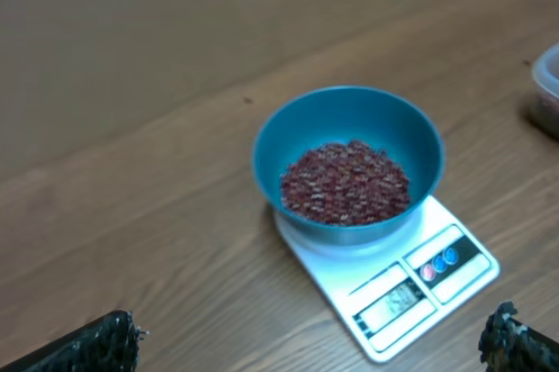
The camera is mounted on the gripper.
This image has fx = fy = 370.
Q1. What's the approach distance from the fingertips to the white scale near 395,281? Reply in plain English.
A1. Measured along the approach axis, the fingertips are short of the white scale near 395,281 by 19.9 cm.

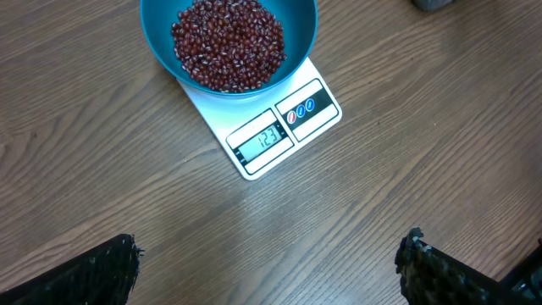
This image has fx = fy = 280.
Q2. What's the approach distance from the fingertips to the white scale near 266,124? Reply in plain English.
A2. Measured along the approach axis, the fingertips are short of the white scale near 266,124 by 24.5 cm.

